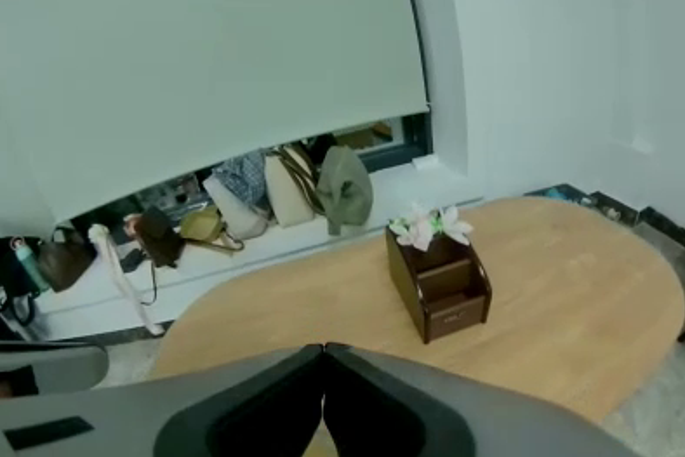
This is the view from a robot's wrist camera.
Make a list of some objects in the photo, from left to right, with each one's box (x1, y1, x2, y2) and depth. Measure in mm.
1. dark brown handbag: [123, 207, 186, 268], 803 mm
2. cream handbag: [264, 153, 315, 228], 843 mm
3. green-gray bag: [316, 146, 374, 235], 766 mm
4. brown wooden box: [386, 229, 492, 342], 356 mm
5. white flower: [389, 203, 435, 252], 371 mm
6. white flower: [440, 207, 473, 245], 361 mm

